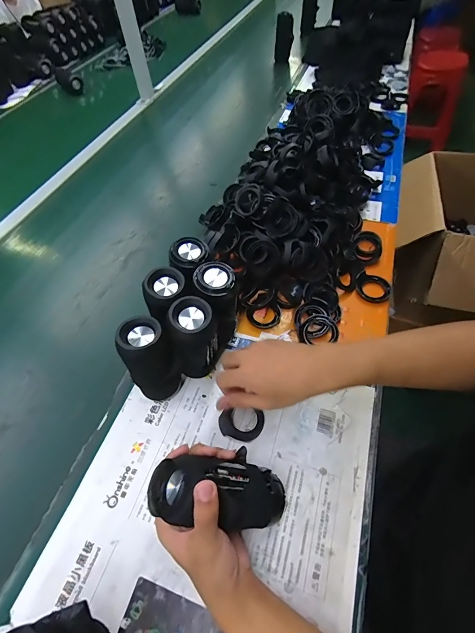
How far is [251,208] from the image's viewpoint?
0.642 metres

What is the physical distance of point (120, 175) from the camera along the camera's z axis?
1366mm

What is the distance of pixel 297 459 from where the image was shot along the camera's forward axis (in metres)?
0.447

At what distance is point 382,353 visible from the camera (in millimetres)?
388

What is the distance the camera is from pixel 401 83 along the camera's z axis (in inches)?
45.80

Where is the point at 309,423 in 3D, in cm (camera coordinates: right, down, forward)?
(10.6, 15.8, 47.2)

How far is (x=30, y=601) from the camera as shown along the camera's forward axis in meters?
0.372

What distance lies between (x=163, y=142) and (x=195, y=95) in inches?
8.68

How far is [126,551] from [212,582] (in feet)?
0.500

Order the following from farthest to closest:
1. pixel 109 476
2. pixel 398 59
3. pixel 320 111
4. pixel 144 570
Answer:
pixel 398 59
pixel 320 111
pixel 109 476
pixel 144 570

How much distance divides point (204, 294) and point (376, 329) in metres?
0.324

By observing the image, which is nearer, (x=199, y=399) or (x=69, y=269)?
(x=199, y=399)

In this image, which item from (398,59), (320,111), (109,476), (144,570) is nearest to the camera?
(144,570)

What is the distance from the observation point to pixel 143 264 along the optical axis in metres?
0.721

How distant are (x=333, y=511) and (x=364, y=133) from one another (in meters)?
0.937

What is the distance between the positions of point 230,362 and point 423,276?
0.724m

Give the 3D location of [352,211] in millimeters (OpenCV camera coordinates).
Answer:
(250, -228, 693)

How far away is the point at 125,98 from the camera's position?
157.9cm

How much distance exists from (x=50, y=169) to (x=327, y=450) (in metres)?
1.521

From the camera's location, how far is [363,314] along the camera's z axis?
1.928ft

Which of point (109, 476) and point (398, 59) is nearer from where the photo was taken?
point (109, 476)

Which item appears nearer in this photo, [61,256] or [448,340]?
[448,340]

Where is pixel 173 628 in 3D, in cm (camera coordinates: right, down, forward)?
(-7.1, 34.6, 35.2)
